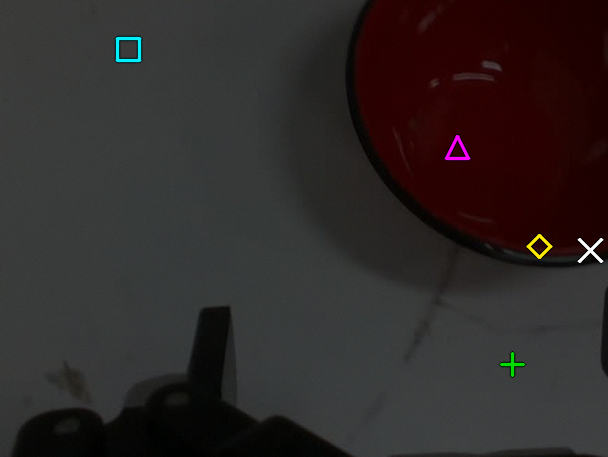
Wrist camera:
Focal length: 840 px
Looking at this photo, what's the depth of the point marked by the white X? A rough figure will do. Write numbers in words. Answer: Thirty-four centimetres.
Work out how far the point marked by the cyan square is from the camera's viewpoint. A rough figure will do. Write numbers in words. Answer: Forty-one centimetres.
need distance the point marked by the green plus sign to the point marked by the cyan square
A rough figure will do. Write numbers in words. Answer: Twenty-four centimetres.
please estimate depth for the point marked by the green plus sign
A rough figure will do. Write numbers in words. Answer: Thirty-eight centimetres.
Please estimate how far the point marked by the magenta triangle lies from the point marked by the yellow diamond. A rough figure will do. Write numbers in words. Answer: Seven centimetres.
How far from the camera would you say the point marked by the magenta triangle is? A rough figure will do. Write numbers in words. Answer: Forty-one centimetres.
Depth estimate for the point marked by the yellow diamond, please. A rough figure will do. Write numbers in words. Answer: Thirty-six centimetres.
